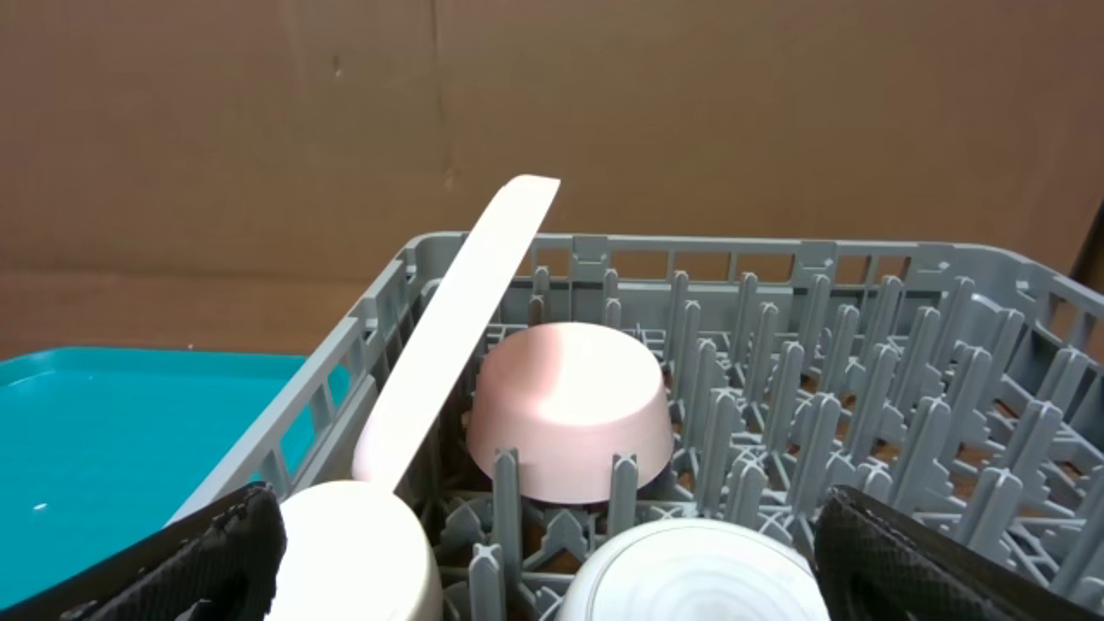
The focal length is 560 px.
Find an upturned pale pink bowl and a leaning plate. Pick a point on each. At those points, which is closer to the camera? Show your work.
Upturned pale pink bowl: at (570, 414), depth ≈ 26.6 cm
Leaning plate: at (459, 319), depth ≈ 22.8 cm
Compare the depths: 22.8 < 26.6
Closer: leaning plate
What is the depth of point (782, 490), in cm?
33.1
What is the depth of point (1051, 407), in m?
0.34
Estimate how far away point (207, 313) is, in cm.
57.5
